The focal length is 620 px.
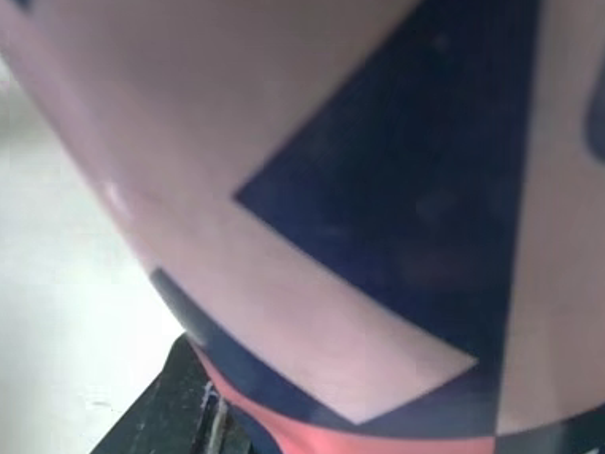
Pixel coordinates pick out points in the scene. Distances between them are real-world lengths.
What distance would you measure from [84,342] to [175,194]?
0.128 meters

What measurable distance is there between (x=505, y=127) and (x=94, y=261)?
0.534 feet

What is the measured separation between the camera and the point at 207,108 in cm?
4.2

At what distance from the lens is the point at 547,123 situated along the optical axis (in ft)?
0.126

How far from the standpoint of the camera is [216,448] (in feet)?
0.204

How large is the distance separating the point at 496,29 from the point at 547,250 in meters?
0.017

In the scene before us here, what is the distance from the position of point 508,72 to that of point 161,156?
0.025 metres

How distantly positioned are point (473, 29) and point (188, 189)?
2.4cm

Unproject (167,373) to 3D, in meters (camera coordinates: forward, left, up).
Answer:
(0.069, 0.015, -0.016)

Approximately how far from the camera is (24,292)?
18.1cm

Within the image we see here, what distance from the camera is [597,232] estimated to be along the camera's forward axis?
0.145ft

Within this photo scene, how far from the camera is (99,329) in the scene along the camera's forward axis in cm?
16.6

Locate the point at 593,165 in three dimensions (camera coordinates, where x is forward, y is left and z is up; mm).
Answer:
(41, -20, 4)

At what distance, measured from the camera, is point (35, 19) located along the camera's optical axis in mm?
44

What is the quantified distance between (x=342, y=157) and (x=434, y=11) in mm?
11

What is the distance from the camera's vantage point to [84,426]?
0.147 m

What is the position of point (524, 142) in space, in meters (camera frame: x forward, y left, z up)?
(0.039, -0.014, 0.006)

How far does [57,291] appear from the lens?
0.179 meters
